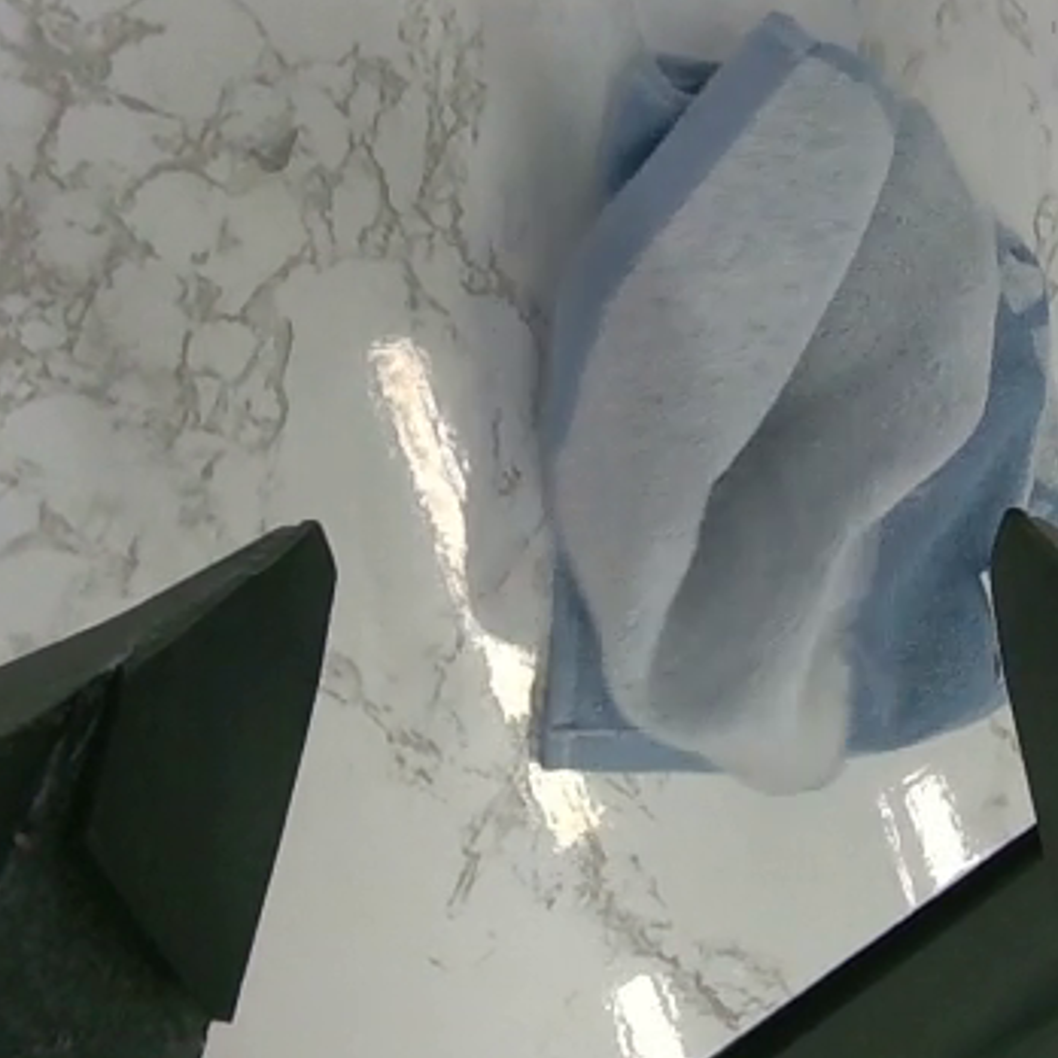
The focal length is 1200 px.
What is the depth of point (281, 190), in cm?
30.1
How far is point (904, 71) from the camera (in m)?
0.39
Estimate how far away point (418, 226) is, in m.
0.32
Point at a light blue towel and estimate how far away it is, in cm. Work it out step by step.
Location: (804, 414)
Endpoints: (808, 786), (816, 44)
Apparent size = sqrt((816 - 808)^2 + (786 - 44)^2) = 742 px
Real size ≈ 21.9 cm
Depth = focal length * real size / apparent size = 1200 * 21.9 / 742 = 35.4 cm
